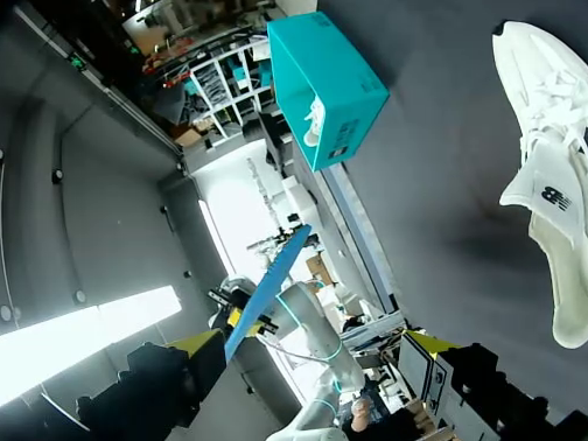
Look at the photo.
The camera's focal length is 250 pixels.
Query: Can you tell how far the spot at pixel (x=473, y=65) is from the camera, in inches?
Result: 7.6
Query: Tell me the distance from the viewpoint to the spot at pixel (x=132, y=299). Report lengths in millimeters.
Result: 1667
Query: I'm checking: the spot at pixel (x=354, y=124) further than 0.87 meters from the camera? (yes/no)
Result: No
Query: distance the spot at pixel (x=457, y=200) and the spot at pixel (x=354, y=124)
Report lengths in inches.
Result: 10.7
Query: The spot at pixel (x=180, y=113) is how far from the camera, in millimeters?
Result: 3144
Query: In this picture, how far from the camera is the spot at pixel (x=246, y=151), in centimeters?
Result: 512.8
